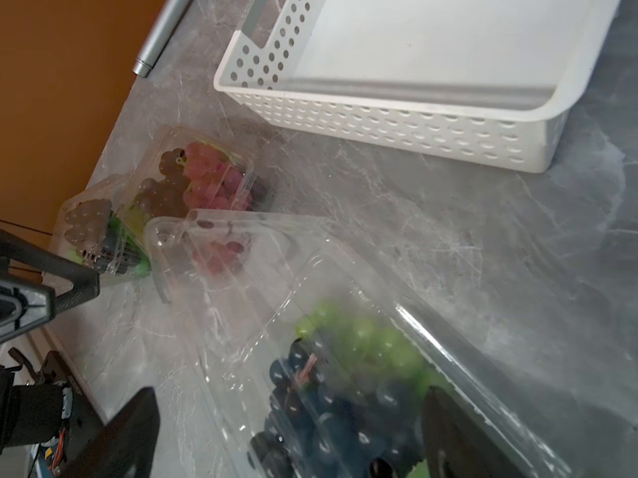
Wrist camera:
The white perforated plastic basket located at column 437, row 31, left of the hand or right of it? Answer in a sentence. To bring the tool in line with the white perforated plastic basket located at column 437, row 31, nudge it right.
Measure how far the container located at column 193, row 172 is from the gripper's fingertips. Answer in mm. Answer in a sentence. The gap from the gripper tips to the container located at column 193, row 172 is around 287 millimeters.
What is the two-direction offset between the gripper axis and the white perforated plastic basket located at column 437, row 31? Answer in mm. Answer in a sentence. In the gripper's own frame, pointing the fingers straight at the white perforated plastic basket located at column 437, row 31 calls for a shift of 132 millimeters right and 77 millimeters up.
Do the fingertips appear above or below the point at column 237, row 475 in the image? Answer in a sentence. In the image, the fingertips are above the point at column 237, row 475.
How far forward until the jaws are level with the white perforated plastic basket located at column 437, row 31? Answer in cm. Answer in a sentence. The fingertips would come level with the white perforated plastic basket located at column 437, row 31 after a forward move of 28.9 centimeters.
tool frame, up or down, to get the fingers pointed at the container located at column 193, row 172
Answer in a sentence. In the gripper's own frame, pointing straight at the container located at column 193, row 172 requires the gripper to move down.
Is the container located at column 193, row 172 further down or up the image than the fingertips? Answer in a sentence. The container located at column 193, row 172 is further up in the image.
